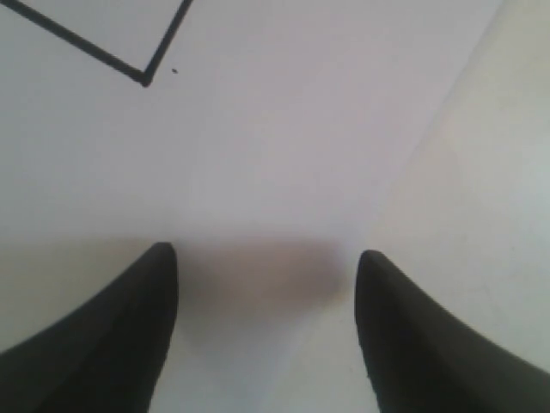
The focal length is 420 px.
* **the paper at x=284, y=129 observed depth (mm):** 139
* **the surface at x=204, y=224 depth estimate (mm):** 138
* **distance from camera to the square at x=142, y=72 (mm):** 133
